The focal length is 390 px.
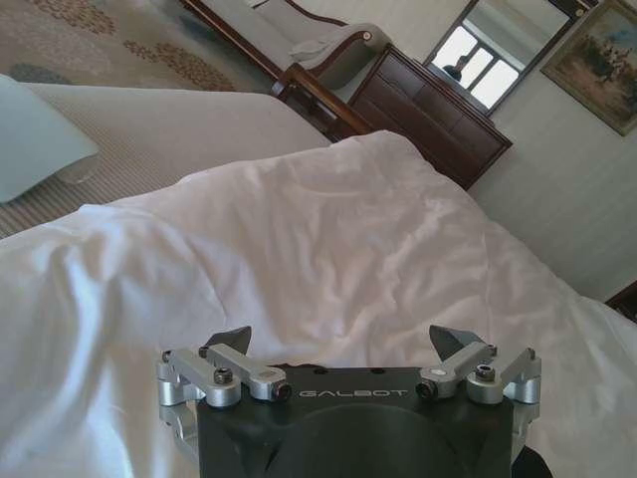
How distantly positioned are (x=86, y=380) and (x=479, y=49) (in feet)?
11.458

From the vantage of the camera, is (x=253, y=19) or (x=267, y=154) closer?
(x=267, y=154)

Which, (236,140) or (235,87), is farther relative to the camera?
(235,87)

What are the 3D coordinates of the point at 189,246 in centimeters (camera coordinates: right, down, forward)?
(-11.1, 0.2, 33.4)

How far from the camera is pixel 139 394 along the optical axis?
0.253m

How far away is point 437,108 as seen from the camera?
284.9 cm

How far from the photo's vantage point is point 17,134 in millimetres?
520

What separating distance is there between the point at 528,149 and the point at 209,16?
2.698 m

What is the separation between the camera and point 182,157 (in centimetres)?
84.6

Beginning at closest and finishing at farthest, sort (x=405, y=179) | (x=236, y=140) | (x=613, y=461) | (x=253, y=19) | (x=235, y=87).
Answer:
1. (x=613, y=461)
2. (x=236, y=140)
3. (x=405, y=179)
4. (x=235, y=87)
5. (x=253, y=19)

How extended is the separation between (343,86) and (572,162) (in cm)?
192.8

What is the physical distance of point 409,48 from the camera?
319.9cm

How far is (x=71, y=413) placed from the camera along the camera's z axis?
0.223 m

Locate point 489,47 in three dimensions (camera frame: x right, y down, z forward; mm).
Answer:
(1297, -1517, 2995)

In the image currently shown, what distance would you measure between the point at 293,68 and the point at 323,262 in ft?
4.468

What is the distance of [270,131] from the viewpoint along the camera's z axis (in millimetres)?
1262

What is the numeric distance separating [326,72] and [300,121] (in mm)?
1498

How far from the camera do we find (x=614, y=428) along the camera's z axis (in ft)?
2.289

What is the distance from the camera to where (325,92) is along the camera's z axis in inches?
63.70

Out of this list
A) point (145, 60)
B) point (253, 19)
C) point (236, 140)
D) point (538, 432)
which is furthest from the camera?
point (253, 19)

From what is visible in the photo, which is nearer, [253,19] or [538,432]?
[538,432]

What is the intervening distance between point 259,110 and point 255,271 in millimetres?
1093

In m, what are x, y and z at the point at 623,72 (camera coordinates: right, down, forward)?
(2.175, -1.237, 2.797)
